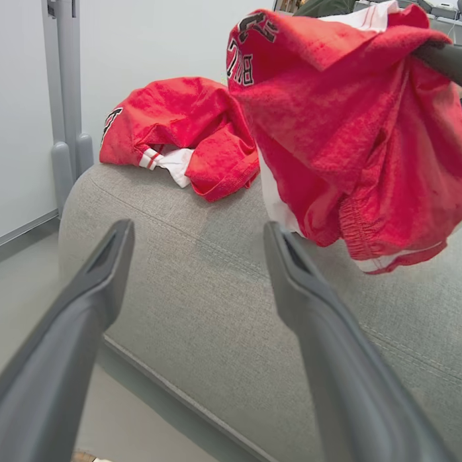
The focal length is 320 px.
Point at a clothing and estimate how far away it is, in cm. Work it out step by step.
Location: (352, 110)
Endpoints: (329, 17), (384, 271)
Span in pixels = sqrt((384 - 329)^2 + (271 - 17)^2) = 260 px
Physical span: about 18.8 cm
Depth = focal length * physical span / span in pixels = 320 * 18.8 / 260 = 23.1 cm
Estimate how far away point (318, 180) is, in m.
0.250
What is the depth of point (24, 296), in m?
0.622
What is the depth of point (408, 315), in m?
0.285
